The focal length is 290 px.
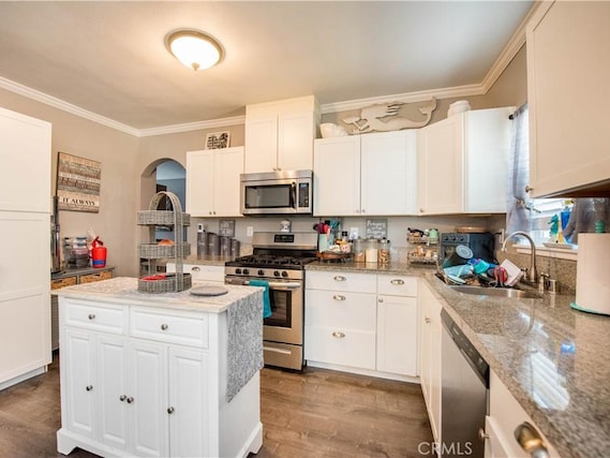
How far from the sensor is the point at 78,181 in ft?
10.3

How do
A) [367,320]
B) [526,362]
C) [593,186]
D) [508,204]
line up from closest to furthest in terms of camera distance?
[526,362], [593,186], [508,204], [367,320]

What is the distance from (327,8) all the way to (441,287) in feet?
5.93

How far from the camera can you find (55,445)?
1.60 m

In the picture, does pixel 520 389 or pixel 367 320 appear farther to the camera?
pixel 367 320

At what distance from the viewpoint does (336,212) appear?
2.85 meters

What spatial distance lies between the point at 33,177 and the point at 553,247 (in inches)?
146

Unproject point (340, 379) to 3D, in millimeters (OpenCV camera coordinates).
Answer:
(295, 1270, 2446)

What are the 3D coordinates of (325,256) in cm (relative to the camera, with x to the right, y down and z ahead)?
(20, 27, 285)

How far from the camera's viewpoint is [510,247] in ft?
7.16

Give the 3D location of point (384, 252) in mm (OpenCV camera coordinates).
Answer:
(785, 235, 2896)

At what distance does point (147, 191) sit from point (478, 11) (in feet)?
13.4

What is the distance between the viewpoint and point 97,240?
3.21m

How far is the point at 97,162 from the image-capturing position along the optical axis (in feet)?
11.0

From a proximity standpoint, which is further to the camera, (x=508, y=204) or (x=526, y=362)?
(x=508, y=204)

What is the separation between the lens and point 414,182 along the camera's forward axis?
2656 millimetres

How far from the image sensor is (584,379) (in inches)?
26.1

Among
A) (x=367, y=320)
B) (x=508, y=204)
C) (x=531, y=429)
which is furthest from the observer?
(x=367, y=320)

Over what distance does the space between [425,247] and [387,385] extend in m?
1.30

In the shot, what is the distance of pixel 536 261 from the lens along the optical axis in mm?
1803

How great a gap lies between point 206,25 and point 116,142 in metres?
2.51

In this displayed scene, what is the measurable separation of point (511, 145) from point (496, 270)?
93cm

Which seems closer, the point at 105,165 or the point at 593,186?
the point at 593,186
